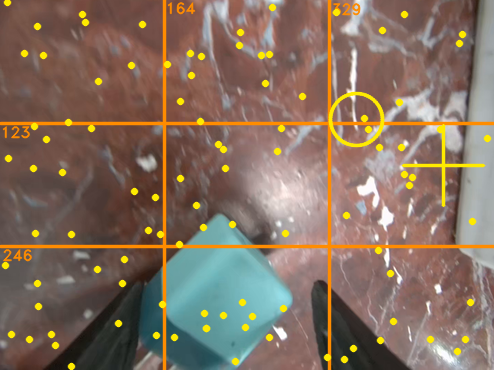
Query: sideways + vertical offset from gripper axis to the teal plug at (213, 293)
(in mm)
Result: 4 to the left, 16 up
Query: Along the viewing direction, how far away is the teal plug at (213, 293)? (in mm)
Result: 78
